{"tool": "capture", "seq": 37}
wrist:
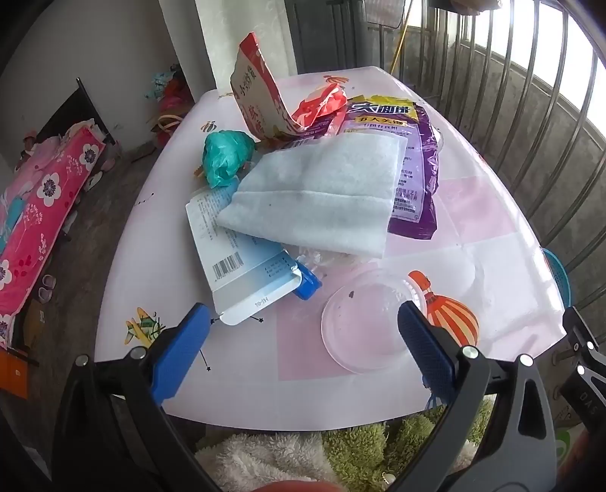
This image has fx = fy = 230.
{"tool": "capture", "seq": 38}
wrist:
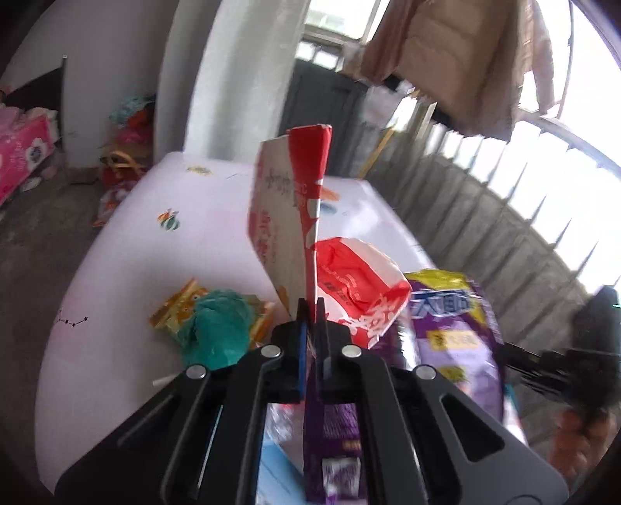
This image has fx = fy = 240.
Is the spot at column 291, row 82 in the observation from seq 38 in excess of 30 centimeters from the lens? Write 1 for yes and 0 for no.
1
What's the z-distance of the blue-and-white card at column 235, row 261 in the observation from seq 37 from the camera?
Roughly 19.2 centimeters.
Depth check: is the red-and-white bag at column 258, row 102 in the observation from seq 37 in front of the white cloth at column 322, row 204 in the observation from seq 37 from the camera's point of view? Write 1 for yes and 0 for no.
0
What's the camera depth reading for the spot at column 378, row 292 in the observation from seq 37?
Roughly 19.6 centimeters.
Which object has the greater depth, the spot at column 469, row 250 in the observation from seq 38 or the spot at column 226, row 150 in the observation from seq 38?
The spot at column 469, row 250 in the observation from seq 38.
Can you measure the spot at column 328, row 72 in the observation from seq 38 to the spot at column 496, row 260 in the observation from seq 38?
Roughly 110.0 centimeters.
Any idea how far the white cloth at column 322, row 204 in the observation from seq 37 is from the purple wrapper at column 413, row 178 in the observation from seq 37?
Roughly 7.0 centimeters.
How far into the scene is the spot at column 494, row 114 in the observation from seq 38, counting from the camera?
Roughly 53.2 centimeters.
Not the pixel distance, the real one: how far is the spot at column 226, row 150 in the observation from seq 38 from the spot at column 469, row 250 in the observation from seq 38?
Roughly 121.1 centimeters.
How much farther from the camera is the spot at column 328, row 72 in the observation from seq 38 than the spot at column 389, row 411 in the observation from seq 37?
60.5 centimeters.
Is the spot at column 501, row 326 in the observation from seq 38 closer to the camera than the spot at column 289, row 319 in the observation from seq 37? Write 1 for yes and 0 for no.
0
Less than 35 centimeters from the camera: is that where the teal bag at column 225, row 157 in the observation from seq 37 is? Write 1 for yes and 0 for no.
1
